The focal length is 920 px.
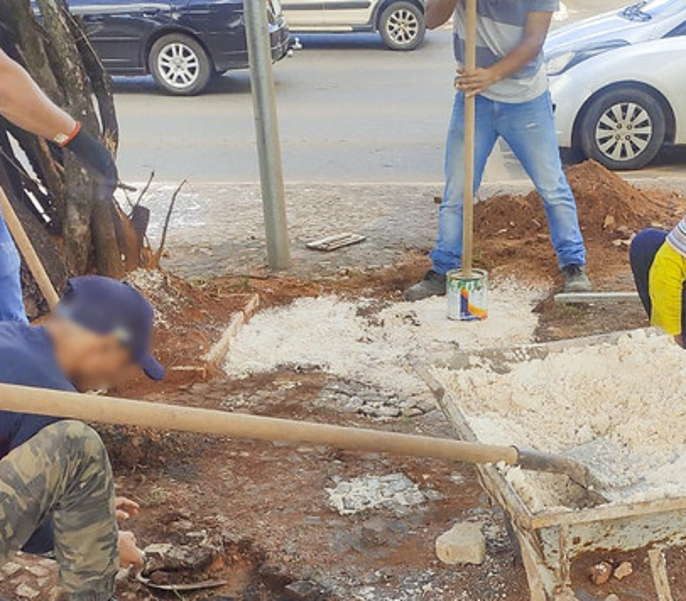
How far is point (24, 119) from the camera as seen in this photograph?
2.88 meters

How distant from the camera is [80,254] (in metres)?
4.46

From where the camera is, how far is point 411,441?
2.23 metres

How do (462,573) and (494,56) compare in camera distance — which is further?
(494,56)

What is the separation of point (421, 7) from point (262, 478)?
1088 cm

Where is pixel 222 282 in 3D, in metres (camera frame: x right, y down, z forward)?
(-0.71, -0.11, 5.48)

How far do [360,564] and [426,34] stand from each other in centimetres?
1291

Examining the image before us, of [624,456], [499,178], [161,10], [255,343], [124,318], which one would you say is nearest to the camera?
[124,318]

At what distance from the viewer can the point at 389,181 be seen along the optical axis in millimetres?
7406

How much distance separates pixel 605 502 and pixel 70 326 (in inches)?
60.1

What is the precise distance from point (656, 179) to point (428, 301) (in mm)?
3069

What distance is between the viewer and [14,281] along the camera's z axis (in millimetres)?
3231

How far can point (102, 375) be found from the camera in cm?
241

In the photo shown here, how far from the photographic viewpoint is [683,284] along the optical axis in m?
3.57

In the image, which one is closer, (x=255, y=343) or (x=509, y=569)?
(x=509, y=569)

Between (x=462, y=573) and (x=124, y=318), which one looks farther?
(x=462, y=573)

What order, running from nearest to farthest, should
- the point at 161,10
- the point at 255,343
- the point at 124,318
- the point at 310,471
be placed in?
the point at 124,318
the point at 310,471
the point at 255,343
the point at 161,10

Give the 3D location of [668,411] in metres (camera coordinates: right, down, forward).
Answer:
(1.02, 0.35, 2.85)

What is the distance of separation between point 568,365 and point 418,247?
2953mm

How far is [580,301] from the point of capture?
4.96m

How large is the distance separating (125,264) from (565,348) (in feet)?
8.18

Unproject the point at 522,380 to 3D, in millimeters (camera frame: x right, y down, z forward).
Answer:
(588, 262, 2999)

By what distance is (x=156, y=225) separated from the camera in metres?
6.55
